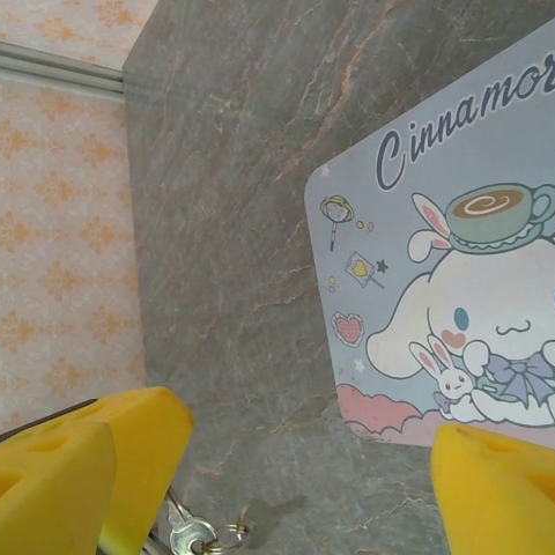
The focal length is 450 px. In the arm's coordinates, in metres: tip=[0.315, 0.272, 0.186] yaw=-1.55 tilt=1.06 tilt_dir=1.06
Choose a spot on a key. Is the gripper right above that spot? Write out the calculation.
Key: pixel (260, 517)
Where the gripper would land: (516, 382)
Error right in the picture ≈ -0.268 m
Error up in the picture ≈ -0.183 m
Picture right, in the arm's axes = (cos(yaw), sin(yaw)) = (cos(-1.55), sin(-1.55)) = (0.021, -1.000)
Picture up, in the arm's axes = (-sin(yaw), cos(yaw)) = (1.000, 0.021)
Move = error right × picture right + error up × picture up = -0.268 × (0.021, -1.000) + (-0.183) × (1.000, 0.021) = (-0.189, 0.264) m
New position = tip + move = (0.315, 0.272) + (-0.189, 0.264) = (0.126, 0.536) m
Length of the move = √((-0.189)² + 0.264²) = 0.325 m
Lined up (within 0.02 m)? 0.325 ≥ 0.02, so no
